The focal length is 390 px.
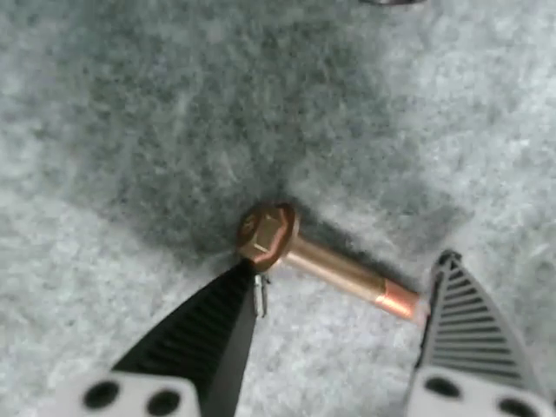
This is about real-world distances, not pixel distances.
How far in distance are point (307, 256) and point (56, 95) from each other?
85 millimetres

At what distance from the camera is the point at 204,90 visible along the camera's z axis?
0.113 m

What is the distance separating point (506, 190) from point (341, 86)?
73 mm

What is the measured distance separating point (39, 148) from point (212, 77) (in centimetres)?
5.2

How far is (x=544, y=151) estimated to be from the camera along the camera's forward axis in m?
0.141

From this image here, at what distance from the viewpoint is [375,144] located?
0.420ft

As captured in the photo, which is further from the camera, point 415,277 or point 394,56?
point 415,277

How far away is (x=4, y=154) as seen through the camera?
0.107 m

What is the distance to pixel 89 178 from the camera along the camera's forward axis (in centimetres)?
11.3

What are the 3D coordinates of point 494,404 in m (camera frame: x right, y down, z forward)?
(0.038, 0.035, 0.069)

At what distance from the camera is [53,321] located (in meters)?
0.122

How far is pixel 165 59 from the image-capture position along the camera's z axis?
0.359 ft

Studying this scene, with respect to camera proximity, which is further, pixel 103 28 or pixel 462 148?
pixel 462 148

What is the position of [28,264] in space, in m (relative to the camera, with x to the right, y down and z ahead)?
(-0.074, 0.016, 0.116)

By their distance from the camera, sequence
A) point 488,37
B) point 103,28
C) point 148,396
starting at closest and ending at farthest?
point 148,396, point 103,28, point 488,37

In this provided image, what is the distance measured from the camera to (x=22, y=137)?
0.352 ft

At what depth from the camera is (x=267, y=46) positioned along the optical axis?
114 millimetres

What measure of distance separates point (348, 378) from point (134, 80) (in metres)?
0.126

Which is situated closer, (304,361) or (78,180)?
(78,180)

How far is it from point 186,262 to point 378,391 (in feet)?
0.300

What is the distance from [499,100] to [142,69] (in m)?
0.115

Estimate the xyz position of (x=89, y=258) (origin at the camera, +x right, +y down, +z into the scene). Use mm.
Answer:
(-57, 15, 119)

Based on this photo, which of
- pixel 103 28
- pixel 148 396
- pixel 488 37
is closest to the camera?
pixel 148 396
